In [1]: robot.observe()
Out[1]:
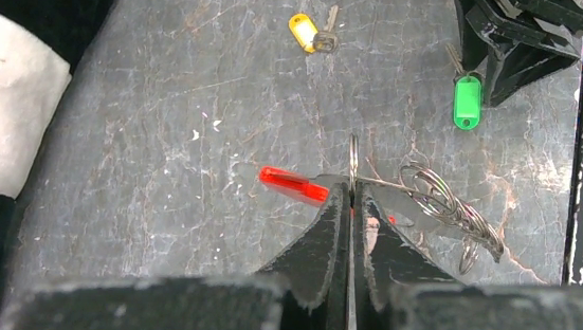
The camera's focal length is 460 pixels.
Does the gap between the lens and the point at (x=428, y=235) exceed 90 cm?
Nope

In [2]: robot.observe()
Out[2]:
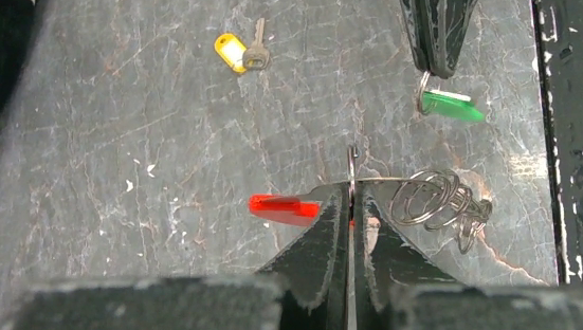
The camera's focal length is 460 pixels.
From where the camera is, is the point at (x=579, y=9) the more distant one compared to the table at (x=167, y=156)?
Nope

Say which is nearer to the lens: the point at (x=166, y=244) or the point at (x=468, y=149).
point at (x=468, y=149)

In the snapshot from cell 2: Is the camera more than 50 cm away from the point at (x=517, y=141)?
Nope

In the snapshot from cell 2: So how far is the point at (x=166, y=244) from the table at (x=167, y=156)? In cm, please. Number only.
7.7

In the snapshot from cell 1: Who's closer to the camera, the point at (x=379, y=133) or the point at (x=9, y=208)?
point at (x=379, y=133)

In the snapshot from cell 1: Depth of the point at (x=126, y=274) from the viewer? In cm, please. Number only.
46.6

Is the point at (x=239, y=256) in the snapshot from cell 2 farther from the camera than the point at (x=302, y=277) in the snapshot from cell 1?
Yep

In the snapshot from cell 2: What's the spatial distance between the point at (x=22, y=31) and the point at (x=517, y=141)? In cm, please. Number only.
49.9

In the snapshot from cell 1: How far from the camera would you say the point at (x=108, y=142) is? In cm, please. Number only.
51.4

